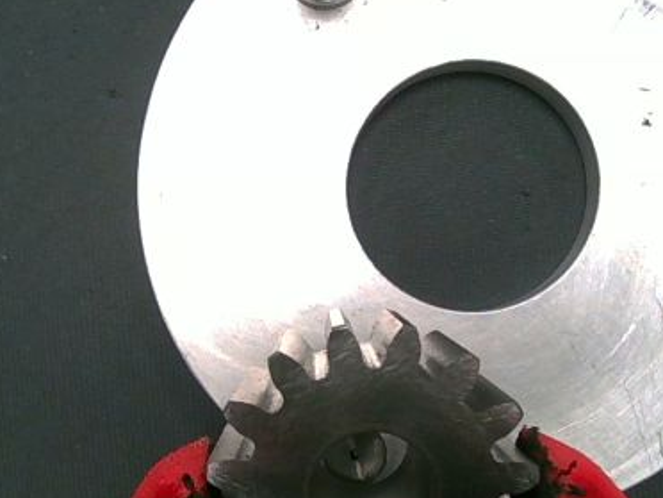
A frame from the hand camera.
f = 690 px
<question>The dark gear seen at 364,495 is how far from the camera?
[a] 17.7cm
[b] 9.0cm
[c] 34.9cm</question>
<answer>b</answer>
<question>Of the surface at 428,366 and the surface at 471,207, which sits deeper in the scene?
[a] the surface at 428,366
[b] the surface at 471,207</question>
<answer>b</answer>
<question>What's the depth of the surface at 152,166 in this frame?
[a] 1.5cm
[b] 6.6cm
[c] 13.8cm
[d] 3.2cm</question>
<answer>c</answer>
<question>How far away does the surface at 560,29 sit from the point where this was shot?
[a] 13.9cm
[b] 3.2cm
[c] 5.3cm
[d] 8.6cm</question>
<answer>a</answer>
